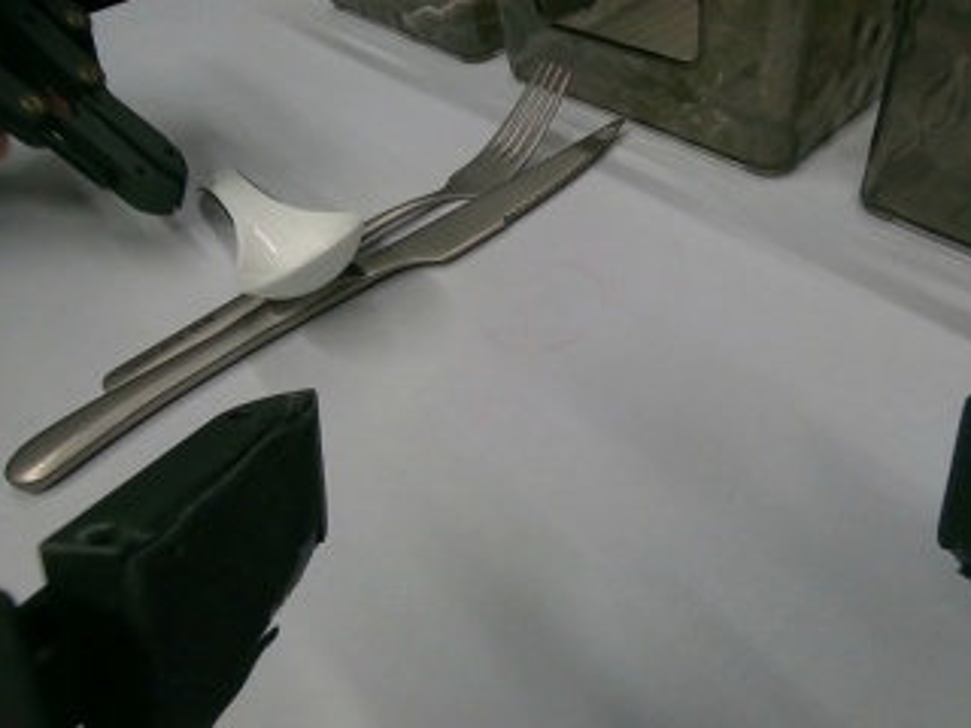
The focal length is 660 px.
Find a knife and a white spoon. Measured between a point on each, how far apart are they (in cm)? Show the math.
Knife: pixel (80, 435), depth ≈ 19.0 cm
White spoon: pixel (298, 244), depth ≈ 20.7 cm
Gap across the image ≈ 8.1 cm
Depth gap = 20.7 - 19.0 = 1.7 cm
Total distance = sqrt(gap across the image^2 + depth gap^2) = sqrt(8.1^2 + 1.7^2) = 8.3 cm
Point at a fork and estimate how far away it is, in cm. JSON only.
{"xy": [508, 150], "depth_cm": 26.2}
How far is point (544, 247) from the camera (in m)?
0.224
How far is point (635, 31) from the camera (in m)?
0.309
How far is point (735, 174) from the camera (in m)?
0.235
